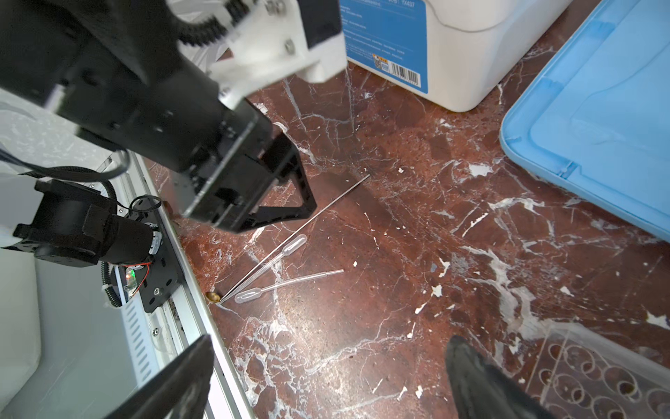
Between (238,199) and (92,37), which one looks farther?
(238,199)

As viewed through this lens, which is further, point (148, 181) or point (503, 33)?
point (148, 181)

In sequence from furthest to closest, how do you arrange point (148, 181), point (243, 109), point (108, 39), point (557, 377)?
point (148, 181), point (557, 377), point (243, 109), point (108, 39)

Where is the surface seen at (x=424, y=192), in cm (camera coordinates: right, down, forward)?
(10.7, -1.9, 25.8)

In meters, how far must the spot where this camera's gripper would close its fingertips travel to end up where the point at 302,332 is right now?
0.180

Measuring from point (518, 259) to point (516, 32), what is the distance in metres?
0.183

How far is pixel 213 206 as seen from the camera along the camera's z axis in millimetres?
132

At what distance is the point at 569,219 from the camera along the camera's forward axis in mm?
204

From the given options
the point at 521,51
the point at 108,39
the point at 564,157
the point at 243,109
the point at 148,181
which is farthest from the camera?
the point at 148,181

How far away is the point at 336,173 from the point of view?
308mm

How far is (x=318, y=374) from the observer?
0.780 ft

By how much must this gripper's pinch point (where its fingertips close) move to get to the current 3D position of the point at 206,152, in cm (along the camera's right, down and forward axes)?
(-6.7, -8.2, 4.0)

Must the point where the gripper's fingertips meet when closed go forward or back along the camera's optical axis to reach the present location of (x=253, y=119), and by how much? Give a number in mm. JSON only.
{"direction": "forward", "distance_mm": 26}

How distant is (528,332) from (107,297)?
56.5cm

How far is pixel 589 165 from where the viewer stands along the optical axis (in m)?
0.206

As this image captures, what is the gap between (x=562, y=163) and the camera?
21.4 cm

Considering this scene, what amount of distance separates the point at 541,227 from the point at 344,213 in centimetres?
18.7

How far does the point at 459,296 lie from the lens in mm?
215

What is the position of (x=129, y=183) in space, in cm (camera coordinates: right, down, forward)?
(-40.4, -5.4, 48.4)

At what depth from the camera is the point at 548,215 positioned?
21.0 cm

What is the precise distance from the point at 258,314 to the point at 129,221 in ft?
0.778

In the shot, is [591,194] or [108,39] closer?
[108,39]

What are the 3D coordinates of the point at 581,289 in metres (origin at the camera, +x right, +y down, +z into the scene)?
(0.203, 0.058, 0.187)

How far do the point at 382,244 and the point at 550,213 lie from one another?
0.494 ft

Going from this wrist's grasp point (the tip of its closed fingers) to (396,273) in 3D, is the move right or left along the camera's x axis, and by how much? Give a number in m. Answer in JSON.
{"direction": "right", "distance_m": 0.073}

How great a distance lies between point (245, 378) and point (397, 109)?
0.352 metres

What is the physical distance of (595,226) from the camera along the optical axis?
0.645 feet
